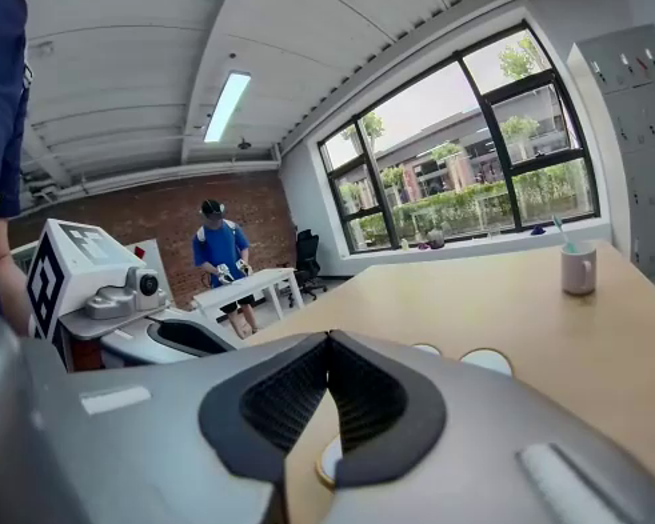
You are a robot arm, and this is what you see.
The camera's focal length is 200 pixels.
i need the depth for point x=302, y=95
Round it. Roughly 7 ft from the viewpoint.
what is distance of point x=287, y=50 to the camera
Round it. Around 4 ft.
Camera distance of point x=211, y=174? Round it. It's 10 ft away.
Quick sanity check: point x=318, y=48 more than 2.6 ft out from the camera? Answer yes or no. yes
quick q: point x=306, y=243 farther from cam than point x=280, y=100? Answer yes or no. yes
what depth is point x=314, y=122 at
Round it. It's 9 ft away.
